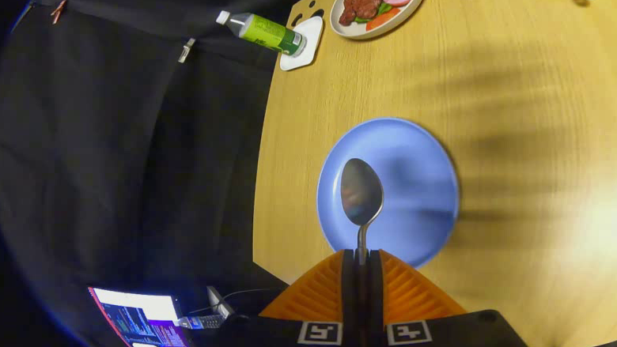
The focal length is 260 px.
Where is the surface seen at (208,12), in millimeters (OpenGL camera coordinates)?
(-381, 595, -667)

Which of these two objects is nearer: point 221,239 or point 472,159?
point 472,159

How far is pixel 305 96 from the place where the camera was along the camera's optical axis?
48.9 cm

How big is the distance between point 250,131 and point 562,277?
1.035 meters

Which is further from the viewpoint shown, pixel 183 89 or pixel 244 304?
pixel 244 304

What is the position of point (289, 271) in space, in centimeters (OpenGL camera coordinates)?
(-4.6, -22.0, -47.8)

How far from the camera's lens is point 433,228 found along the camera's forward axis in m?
0.247

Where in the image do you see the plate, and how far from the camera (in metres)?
[422,189], 0.266 metres

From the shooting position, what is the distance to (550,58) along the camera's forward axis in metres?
0.150

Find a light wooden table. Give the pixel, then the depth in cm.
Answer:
(564, 118), 14.7 cm

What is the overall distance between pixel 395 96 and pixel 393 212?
17.5cm

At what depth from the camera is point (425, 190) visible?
26.2 cm

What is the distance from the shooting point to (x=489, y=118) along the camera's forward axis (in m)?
0.215

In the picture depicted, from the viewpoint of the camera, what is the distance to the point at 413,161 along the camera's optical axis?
0.908ft

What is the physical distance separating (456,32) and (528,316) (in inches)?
15.68

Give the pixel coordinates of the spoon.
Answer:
(361, 193)

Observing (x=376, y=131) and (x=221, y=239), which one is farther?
(x=221, y=239)

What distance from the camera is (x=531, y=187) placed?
0.577 ft

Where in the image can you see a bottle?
(262,32)

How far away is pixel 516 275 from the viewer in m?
0.173

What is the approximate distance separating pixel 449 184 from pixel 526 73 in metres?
0.164
